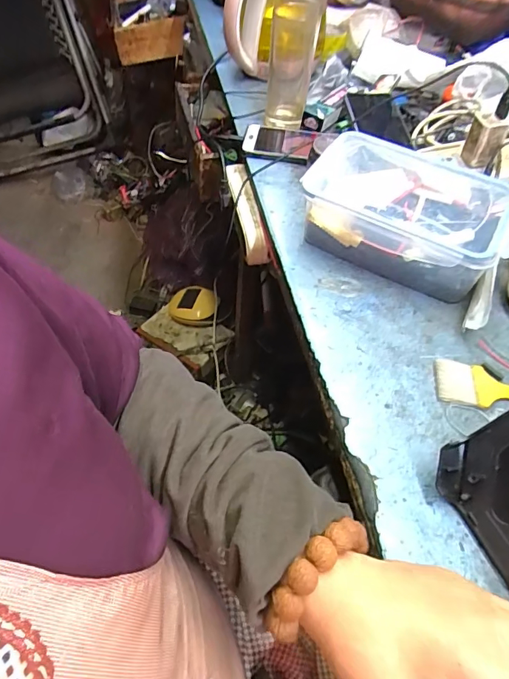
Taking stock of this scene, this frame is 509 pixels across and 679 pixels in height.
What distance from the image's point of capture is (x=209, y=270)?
134.9 centimetres

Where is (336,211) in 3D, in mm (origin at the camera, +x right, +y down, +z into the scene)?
(85, -135, 476)

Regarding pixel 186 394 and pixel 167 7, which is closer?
pixel 186 394

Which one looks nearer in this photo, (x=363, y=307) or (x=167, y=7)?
(x=363, y=307)

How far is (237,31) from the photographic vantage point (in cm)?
73.2

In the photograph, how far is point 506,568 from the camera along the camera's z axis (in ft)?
1.080

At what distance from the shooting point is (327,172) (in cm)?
54.0

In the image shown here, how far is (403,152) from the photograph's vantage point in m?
0.532

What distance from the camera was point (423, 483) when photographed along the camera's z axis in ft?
1.204

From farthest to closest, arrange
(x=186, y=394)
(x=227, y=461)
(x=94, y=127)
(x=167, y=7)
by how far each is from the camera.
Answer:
(x=94, y=127) > (x=167, y=7) > (x=186, y=394) > (x=227, y=461)

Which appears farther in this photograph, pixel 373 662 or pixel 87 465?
pixel 373 662

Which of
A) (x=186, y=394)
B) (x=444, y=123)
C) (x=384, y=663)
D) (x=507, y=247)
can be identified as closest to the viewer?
(x=384, y=663)

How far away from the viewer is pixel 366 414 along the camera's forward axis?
0.403 metres

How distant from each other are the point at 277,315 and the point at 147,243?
27.42 inches

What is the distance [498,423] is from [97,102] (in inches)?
76.10

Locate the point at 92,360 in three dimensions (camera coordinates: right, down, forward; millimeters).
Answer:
(-105, 13, 288)

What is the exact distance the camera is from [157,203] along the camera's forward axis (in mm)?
1703

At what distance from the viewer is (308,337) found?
0.452 m

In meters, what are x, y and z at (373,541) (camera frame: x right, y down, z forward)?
(0.086, 0.147, 0.346)

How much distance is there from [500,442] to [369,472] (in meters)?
0.096

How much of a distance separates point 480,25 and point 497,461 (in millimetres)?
778

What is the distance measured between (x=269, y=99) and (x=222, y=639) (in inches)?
30.84

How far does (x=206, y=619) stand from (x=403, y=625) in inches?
5.73
